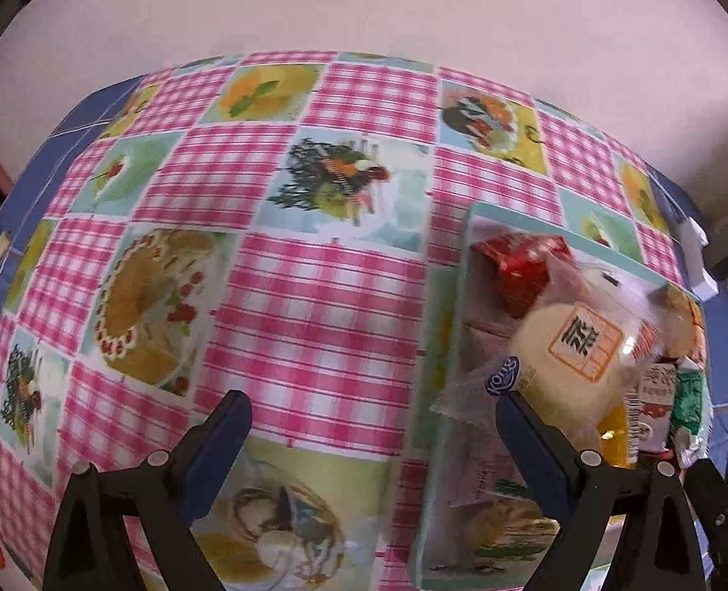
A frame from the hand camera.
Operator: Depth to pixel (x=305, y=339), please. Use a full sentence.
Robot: In this image, the depth of pixel (x=305, y=339) is roughly 17.3 centimeters.
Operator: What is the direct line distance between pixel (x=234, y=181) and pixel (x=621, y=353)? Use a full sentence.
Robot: Going straight from pixel (x=234, y=181) to pixel (x=621, y=353) covers 26.9 centimeters.
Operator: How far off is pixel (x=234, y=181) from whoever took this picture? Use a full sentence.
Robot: Pixel (x=234, y=181) lies at roughly 21.8 centimeters from the camera.
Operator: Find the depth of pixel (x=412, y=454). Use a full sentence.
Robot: From the lens, pixel (x=412, y=454) is about 15.0 centimeters away.
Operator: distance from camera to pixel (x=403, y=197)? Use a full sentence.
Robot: Pixel (x=403, y=197) lies at roughly 21.9 centimeters from the camera.
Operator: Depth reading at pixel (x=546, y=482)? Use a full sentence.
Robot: The distance from the camera to pixel (x=546, y=482) is 6.4 centimeters.
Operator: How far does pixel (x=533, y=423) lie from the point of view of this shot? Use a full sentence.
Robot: From where the picture was taken, pixel (x=533, y=423) is about 8.1 centimeters away.
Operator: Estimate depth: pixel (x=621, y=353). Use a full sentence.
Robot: From where the picture was taken, pixel (x=621, y=353) is about 9.4 centimeters away.
